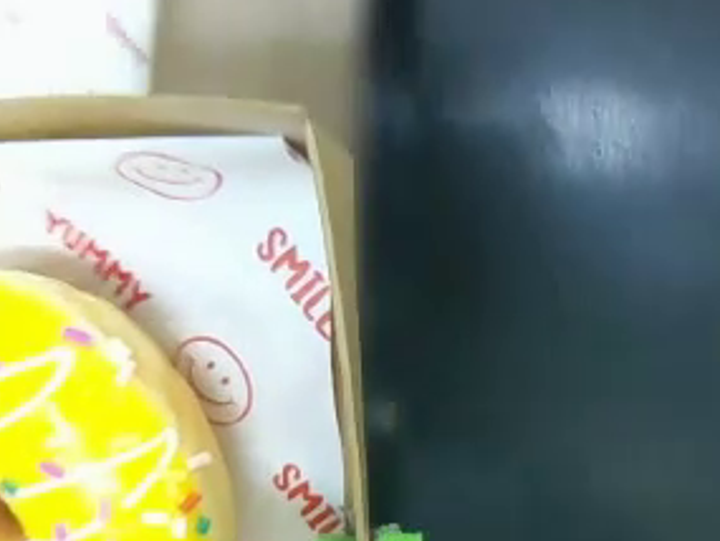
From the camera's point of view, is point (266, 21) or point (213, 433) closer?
point (213, 433)

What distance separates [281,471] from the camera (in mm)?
148

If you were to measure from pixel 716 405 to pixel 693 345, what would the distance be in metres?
0.028

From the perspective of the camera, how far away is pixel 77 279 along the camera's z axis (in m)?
0.142

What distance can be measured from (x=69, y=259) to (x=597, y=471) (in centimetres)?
27.1

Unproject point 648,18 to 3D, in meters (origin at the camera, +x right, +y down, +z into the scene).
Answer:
(0.105, -0.093, 0.317)

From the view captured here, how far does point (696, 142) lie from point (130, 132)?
0.249 meters

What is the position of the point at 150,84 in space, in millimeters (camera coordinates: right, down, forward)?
(-81, -72, 344)

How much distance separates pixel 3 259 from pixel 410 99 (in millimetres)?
210

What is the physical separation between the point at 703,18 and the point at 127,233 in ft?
0.836

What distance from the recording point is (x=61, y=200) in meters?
0.138

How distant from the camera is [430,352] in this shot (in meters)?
0.350

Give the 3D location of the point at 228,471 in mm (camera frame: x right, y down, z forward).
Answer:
(-22, 33, 149)

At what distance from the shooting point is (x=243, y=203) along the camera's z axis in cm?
13.6

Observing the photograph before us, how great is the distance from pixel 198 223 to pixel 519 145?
0.213 metres

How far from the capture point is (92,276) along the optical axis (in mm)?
142

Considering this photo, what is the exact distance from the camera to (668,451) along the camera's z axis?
352 mm

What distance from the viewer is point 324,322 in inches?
5.51

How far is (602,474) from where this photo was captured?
1.169 ft

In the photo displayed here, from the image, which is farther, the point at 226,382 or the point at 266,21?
the point at 266,21
